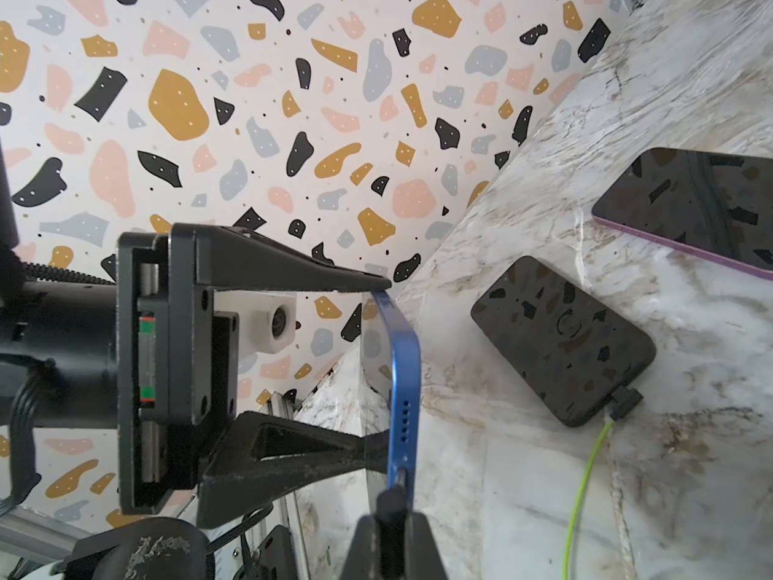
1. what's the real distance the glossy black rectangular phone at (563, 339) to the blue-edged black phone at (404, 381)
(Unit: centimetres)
About 21.6 centimetres apart.
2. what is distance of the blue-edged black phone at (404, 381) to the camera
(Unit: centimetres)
I'd estimate 10.3 centimetres.
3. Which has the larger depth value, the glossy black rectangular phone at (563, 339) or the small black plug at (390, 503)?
The farther one is the glossy black rectangular phone.
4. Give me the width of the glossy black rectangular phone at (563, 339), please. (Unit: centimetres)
Probably around 7.0 centimetres.
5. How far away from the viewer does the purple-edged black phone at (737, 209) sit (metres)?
Depth: 0.251 metres.
